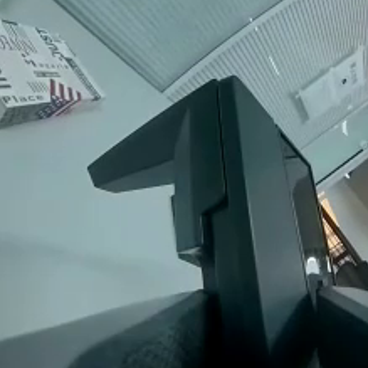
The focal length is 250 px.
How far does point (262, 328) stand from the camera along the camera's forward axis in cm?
8.8

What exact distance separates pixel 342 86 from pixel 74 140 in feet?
4.996

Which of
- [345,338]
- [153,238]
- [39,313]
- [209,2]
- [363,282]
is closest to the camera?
[345,338]

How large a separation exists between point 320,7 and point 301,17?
107mm

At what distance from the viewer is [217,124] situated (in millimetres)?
110

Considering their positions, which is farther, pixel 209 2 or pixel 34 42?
pixel 209 2

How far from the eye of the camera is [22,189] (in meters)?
0.277

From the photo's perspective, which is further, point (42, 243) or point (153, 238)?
point (153, 238)

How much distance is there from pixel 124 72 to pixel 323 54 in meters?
0.975

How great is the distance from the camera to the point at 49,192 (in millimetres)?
306

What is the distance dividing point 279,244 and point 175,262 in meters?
0.327

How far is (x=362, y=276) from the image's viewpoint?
188.2 cm

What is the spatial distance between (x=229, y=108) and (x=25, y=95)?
305 millimetres

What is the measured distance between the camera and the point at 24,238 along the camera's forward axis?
24.6 centimetres

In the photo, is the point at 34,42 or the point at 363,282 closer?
the point at 34,42

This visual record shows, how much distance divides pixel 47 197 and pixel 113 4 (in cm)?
68.2

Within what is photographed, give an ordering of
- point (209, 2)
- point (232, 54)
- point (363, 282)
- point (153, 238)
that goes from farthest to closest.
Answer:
point (363, 282), point (232, 54), point (209, 2), point (153, 238)

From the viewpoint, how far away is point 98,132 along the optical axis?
0.470 meters

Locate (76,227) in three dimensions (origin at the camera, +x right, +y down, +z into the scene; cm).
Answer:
(-12.9, 5.2, 30.7)

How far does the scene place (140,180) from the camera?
0.160 meters

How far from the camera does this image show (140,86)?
0.820 m

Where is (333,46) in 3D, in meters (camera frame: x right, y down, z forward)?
(0.724, -0.715, 1.031)

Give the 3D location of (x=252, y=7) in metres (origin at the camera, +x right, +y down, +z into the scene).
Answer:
(0.222, -0.661, 0.801)
